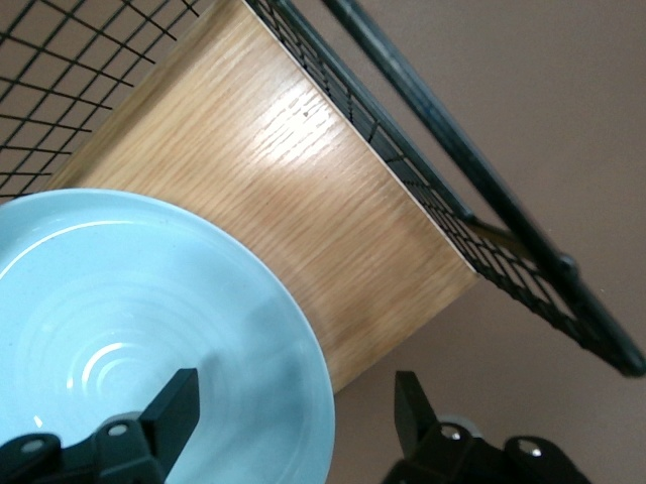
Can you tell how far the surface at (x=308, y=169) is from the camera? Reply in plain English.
Somewhere near 158 mm.

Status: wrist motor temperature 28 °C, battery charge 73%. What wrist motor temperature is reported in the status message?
The reported wrist motor temperature is 28 °C.

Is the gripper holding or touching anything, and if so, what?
Possibly the light blue plate

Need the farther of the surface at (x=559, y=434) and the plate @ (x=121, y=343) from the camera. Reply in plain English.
The surface at (x=559, y=434) is the farther one.

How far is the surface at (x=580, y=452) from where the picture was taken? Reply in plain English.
About 341 mm from the camera.

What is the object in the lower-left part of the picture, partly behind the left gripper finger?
A light blue plate

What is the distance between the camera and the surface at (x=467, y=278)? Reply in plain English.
Somewhere near 159 mm.

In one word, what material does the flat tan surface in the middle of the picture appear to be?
Wood

